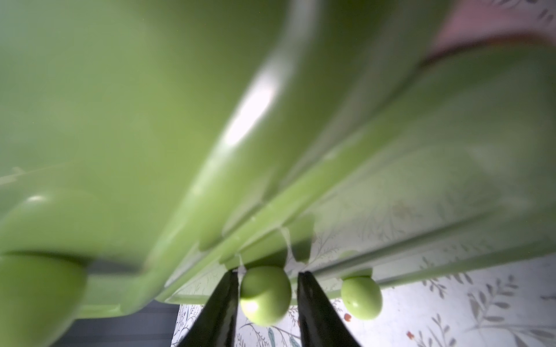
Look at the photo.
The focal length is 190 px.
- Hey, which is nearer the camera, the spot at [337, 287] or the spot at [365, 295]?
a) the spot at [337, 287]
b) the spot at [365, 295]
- b
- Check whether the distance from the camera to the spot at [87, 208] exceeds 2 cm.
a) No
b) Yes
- b
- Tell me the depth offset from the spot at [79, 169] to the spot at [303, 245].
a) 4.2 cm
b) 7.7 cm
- a
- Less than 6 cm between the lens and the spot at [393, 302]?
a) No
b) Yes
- a
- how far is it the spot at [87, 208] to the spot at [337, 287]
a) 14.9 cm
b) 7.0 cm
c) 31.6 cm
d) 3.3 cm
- a
